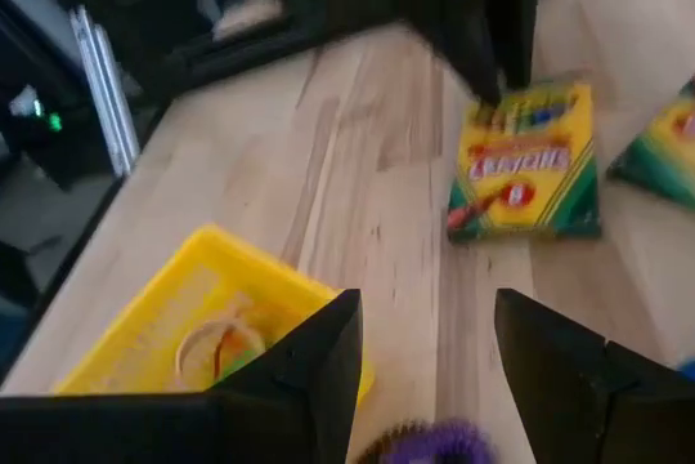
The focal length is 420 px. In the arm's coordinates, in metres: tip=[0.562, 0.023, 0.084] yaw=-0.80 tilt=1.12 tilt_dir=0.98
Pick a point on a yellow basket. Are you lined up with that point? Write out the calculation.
Yellow basket: pixel (222, 276)
Where the gripper would land if lowered vertically: (501, 404)
Error right in the picture ≈ -0.125 m
Error up in the picture ≈ 0.067 m
Picture right, in the arm's axes = (cos(yaw), sin(yaw)) = (cos(-0.80), sin(-0.80)) = (0.697, -0.717)
Picture up, in the arm's axes = (-sin(yaw), cos(yaw)) = (0.717, 0.697)
Move = error right × picture right + error up × picture up = -0.125 × (0.697, -0.717) + 0.067 × (0.717, 0.697) = (-0.039, 0.136) m
Target = tip + move = (0.562, 0.023) + (-0.039, 0.136) = (0.523, 0.159) m
Distance to move = √((-0.039)² + 0.136²) = 0.141 m
Lined up (within 0.02 m)? 0.141 ≥ 0.02, so no
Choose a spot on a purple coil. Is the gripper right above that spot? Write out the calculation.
Purple coil: pixel (453, 442)
Where the gripper would land if lowered vertically: (501, 404)
Error right in the picture ≈ -0.016 m
Error up in the picture ≈ -0.016 m
Picture right, in the arm's axes = (cos(yaw), sin(yaw)) = (cos(-0.80), sin(-0.80)) = (0.697, -0.717)
Picture up, in the arm's axes = (-sin(yaw), cos(yaw)) = (0.717, 0.697)
Move = error right × picture right + error up × picture up = -0.016 × (0.697, -0.717) + (-0.016) × (0.717, 0.697) = (-0.023, 0.000) m
Target = tip + move = (0.562, 0.023) + (-0.023, 0.000) = (0.539, 0.023) m
Distance to move = √((-0.023)² + 0.000²) = 0.023 m
Lined up (within 0.02 m)? 0.023 ≥ 0.02, so no
